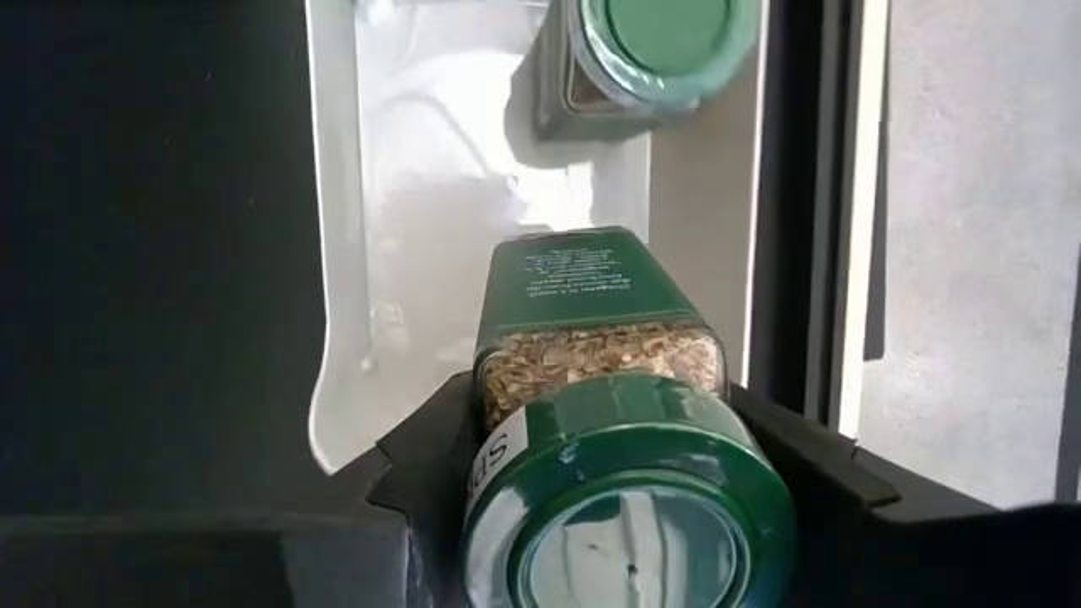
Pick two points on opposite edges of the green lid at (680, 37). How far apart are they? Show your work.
Real span ≈ 2.6 cm
Edges: (615, 37), (722, 37)
Apparent span = 722 − 615 = 107 px
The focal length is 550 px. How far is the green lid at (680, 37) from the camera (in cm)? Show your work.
Depth = focal length × real span ÷ apparent span = 550 × 2.6 ÷ 107 = 13.4 cm
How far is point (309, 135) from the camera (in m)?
0.222
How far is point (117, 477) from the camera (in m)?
0.229
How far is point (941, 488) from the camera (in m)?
0.063
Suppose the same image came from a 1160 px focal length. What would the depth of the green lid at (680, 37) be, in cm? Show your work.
Depth = focal length × real span ÷ apparent span = 1160 × 2.6 ÷ 107 = 28.2 cm
